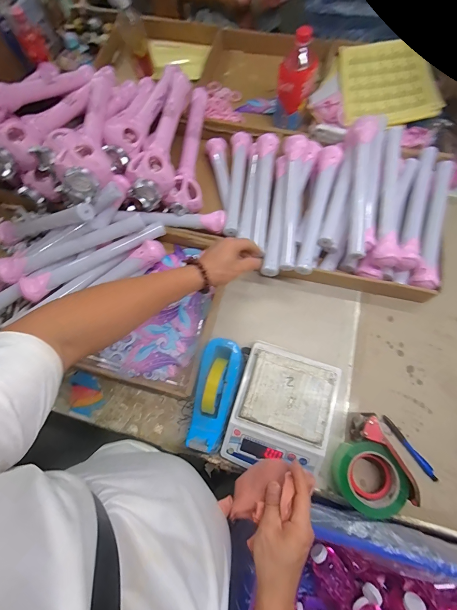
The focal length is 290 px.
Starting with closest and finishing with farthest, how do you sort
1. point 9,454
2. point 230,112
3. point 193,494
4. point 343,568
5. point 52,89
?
point 9,454
point 193,494
point 343,568
point 52,89
point 230,112

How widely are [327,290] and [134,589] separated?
59.0cm

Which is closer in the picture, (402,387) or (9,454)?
(9,454)

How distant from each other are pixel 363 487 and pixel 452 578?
14.5cm

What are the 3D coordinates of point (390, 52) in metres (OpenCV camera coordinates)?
(0.470, -0.731, 0.838)

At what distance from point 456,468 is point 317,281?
0.43m

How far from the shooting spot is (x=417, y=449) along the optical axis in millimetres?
545

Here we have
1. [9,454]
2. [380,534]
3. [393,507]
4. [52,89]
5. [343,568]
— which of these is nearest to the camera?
[9,454]

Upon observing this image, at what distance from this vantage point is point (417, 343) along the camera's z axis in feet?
2.01

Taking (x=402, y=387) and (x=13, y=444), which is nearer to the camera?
(x=13, y=444)

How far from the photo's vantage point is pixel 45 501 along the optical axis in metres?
0.19

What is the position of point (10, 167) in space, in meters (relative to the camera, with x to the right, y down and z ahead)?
(-0.469, -0.294, 0.621)

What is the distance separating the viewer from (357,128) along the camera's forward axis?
0.63 meters

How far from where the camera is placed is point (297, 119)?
0.79 metres

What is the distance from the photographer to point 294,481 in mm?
372

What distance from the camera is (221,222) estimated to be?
2.216ft

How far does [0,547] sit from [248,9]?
57.96 inches

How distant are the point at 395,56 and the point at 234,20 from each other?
59.6 centimetres

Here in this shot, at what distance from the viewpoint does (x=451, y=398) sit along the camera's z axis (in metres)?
0.57

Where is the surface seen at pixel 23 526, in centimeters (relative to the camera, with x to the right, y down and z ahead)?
(-12.1, 13.0, 17.0)

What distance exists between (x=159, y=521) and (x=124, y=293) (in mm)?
258

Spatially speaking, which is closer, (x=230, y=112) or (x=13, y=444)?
(x=13, y=444)

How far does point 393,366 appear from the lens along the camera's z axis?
599 mm
